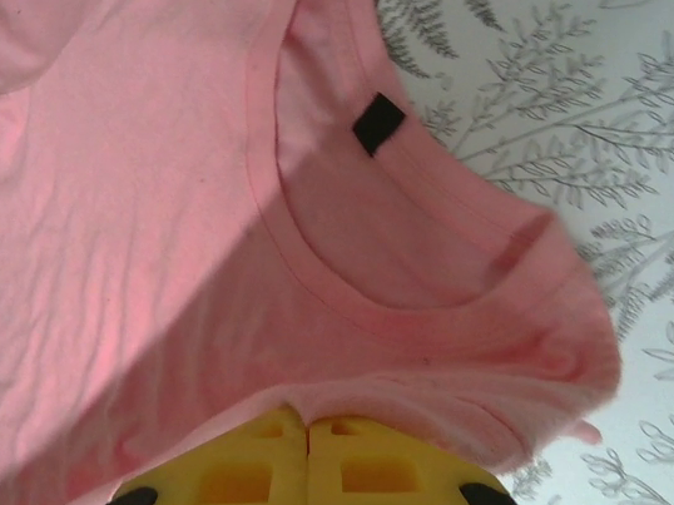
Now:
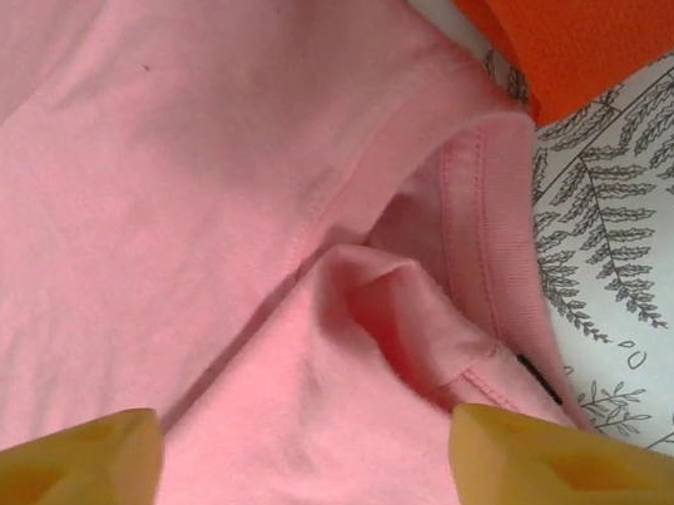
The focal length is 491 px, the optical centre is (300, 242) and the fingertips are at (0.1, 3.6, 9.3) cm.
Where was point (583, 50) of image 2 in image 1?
out of view
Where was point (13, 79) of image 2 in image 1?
[67, 22]
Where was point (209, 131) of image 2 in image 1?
[188, 12]
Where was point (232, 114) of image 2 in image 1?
out of view
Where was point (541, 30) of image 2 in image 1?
out of view
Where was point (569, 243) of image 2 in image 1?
[399, 23]
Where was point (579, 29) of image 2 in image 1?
out of view
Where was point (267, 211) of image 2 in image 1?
[224, 50]
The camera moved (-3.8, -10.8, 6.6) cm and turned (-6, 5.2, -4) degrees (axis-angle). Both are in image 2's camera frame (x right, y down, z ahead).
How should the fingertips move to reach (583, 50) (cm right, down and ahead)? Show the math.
In image 1: out of view, so can't triangulate
Estimated depth ≈ 9.1 cm
Right of the camera = (x - centre x) × depth / focal length = (583 - 300) × 9.1 / 491 = 5.2 cm
Down from the camera = (y - centre y) × depth / focal length = (50 - 242) × 9.1 / 491 = -3.6 cm
Offset = (right, down, depth) - fingertips = (5.2, -3.6, 9.1) - (0.1, 3.6, 9.3) = (5.1, -7.2, -0.2) cm
Between the fingers? no
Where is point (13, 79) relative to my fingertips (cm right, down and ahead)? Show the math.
In image 1: (67, 22)
Lens distortion: small
Corrected for the turn = (67, 22) rotated by (6, -5.2, 4) degrees = (14, -76)
Shift in y = -76 - 79 = -155 px
Pixels from centre = -76 - 242 = -318 px
Depth = (focal length × move down - pixels from centre × move ahead) / shift = (491 × (-10.8) - (-318) × 6.6) / (-155) = (-5302.8 - (-2098.8)) / (-155) = -3204 / (-155) = 20.7 cm
Right of the camera ≈ -12.3 cm
Down from the camera ≈ -6.9 cm
Offset = (right, down, depth) - fingertips = (-12.3, -6.9, 20.7) - (0.1, 3.6, 9.3) = (-12.4, -10.5, 11.4) cm
Between the fingers? no
